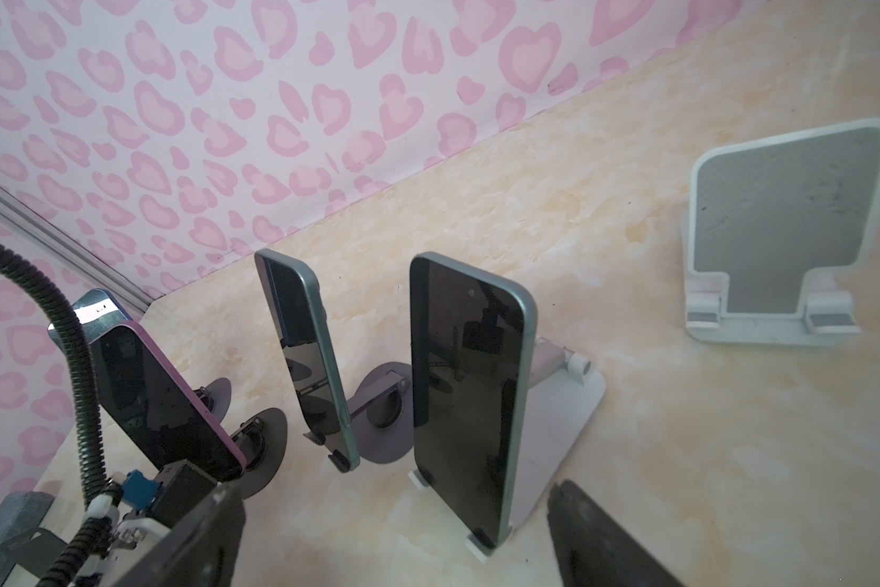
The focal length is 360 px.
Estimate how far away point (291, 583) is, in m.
0.261
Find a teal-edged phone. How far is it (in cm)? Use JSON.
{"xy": [312, 360], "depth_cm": 22.5}
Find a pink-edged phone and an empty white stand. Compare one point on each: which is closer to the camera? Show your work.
Pink-edged phone: pixel (162, 398), depth ≈ 27.6 cm
Empty white stand: pixel (782, 222), depth ≈ 17.6 cm
Depths: 17.6 < 27.6
Answer: empty white stand
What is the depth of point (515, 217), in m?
0.369
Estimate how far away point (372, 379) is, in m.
0.335
